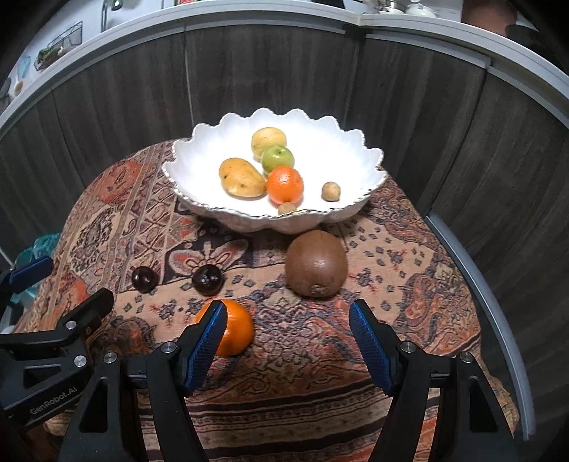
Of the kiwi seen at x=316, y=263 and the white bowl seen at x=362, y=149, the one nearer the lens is the kiwi.
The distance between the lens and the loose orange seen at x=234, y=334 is 14.5 centimeters.
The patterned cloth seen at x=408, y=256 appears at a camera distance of 23.4 centimeters.
